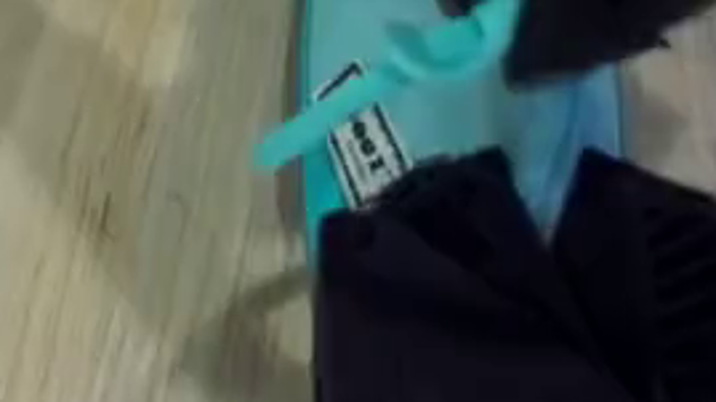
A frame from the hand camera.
Prompt: Pixel x=517, y=25: less than 0.097 metres from camera?
Response: Nope

Prompt: How far back from the lens is pixel x=320, y=171?
Response: 0.24 metres

Prompt: How far off is pixel x=688, y=161 from whoever took this picture?
Response: 0.28 metres

Prompt: Between pixel x=73, y=155 and pixel x=459, y=283, how far is it?
Response: 0.16 metres

Prompt: which one is more distant pixel x=488, y=320 or pixel x=73, y=155
Response: Pixel x=73, y=155

